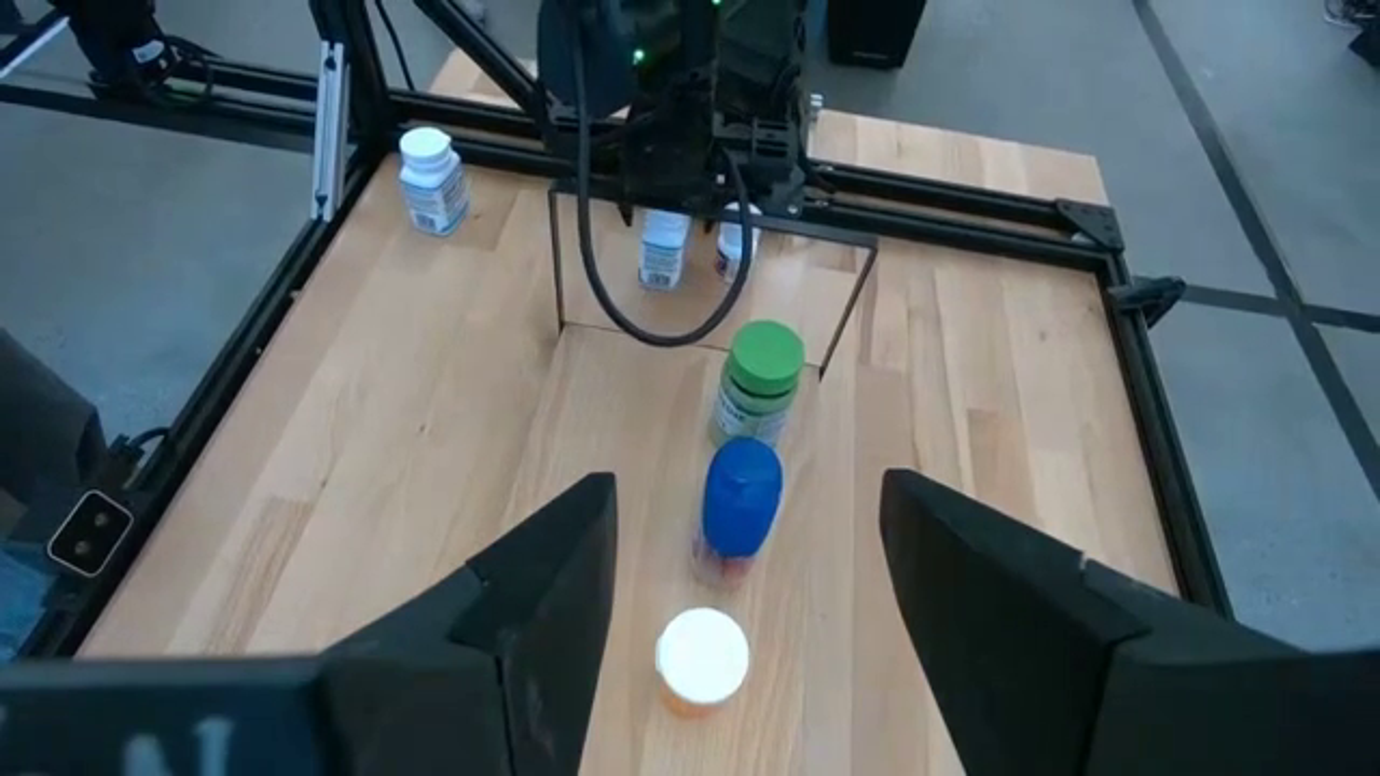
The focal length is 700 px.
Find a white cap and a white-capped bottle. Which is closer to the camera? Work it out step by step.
White cap: pixel (701, 645), depth ~ 34.7 cm
White-capped bottle: pixel (434, 171), depth ~ 59.1 cm
Depths: 34.7 < 59.1
Closer: white cap
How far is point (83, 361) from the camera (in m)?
1.467
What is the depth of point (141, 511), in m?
0.461
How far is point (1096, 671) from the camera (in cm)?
6.0
